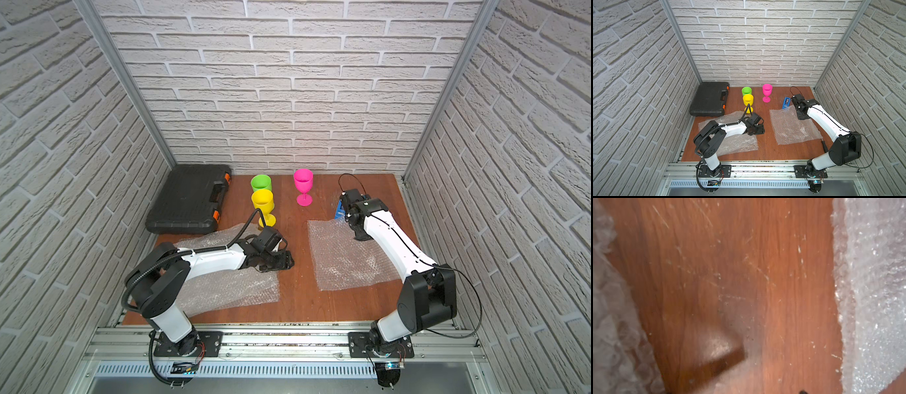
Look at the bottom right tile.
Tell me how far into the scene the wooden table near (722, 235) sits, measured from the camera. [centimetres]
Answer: 9.1 cm
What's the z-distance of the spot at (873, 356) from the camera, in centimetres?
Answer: 18.8 cm
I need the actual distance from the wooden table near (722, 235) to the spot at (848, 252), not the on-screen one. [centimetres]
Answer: 10.7 cm
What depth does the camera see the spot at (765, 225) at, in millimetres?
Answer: 104 mm
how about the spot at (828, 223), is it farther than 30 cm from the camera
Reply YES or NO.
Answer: NO
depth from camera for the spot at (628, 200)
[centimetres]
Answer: 6.9 cm
